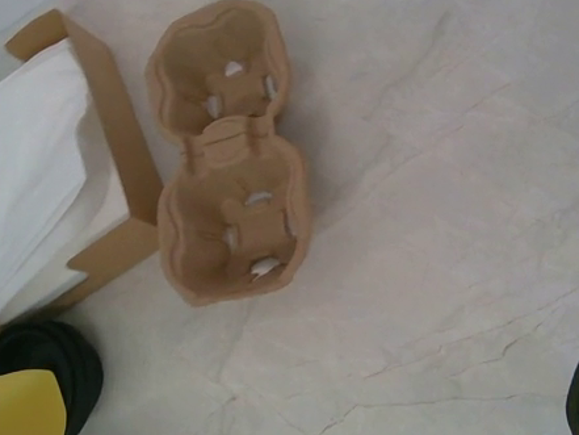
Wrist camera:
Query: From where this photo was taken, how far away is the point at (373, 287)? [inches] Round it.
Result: 13 inches
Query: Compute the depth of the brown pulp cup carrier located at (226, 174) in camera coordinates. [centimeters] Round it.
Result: 35 centimeters
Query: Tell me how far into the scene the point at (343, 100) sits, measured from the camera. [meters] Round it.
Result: 0.36 meters
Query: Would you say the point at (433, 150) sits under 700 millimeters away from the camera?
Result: yes
